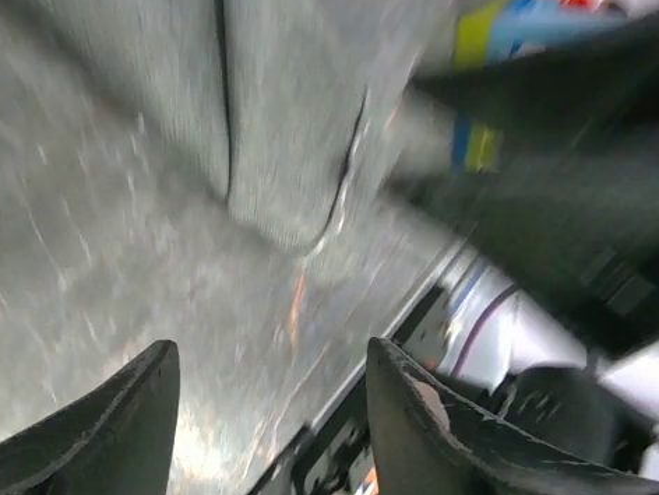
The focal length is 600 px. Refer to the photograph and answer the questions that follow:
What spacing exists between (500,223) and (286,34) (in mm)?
97

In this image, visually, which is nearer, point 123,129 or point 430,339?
point 123,129

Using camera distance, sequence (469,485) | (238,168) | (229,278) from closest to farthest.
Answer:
1. (469,485)
2. (238,168)
3. (229,278)

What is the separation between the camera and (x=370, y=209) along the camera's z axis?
34.5 centimetres

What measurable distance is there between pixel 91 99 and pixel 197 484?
0.560 ft

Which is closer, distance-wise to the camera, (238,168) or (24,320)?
(24,320)

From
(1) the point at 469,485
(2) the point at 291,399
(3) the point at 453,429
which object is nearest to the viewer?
(1) the point at 469,485

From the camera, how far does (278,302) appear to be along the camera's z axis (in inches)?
11.13

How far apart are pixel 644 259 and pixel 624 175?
0.086 feet

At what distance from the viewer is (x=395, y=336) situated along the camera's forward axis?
414 mm

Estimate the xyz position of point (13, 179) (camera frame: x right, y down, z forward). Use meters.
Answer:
(-0.086, -0.018, 0.157)

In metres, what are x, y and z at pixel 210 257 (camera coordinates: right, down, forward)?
(-0.047, 0.004, 0.234)

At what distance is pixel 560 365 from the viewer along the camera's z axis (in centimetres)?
35.9

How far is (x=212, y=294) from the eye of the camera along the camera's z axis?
24.0 centimetres

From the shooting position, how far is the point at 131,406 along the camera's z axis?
0.313 ft

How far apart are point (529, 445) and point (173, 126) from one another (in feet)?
0.46

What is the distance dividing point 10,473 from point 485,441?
62mm

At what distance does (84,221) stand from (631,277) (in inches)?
6.12

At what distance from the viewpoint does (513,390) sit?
36.0 centimetres

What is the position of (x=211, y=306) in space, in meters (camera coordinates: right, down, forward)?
(-0.048, 0.024, 0.241)

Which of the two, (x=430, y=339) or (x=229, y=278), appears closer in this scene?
(x=229, y=278)

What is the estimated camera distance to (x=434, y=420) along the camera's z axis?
0.302ft

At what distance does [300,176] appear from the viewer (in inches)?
9.29
